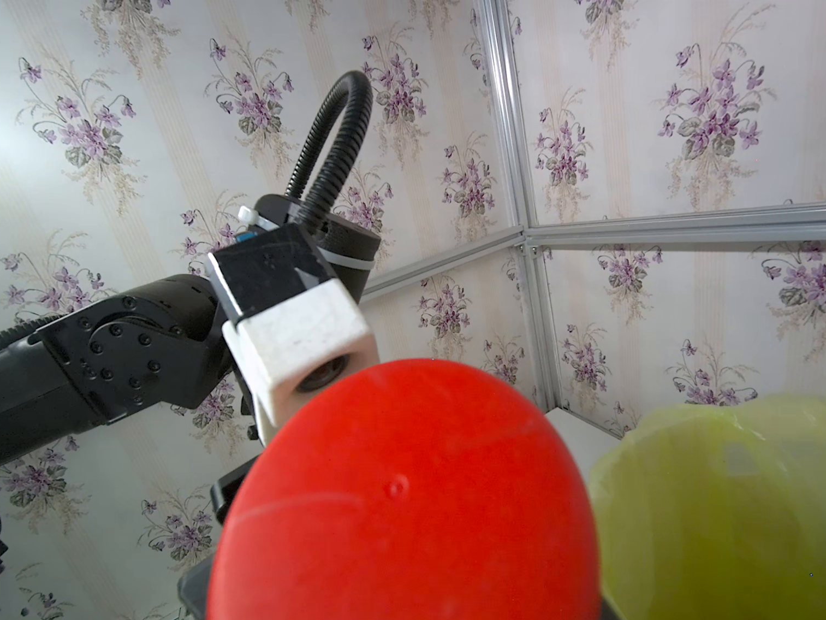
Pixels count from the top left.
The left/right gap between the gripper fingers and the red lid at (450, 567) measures 0.2 inches to the right.
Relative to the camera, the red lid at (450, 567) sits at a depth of 2.2 inches.
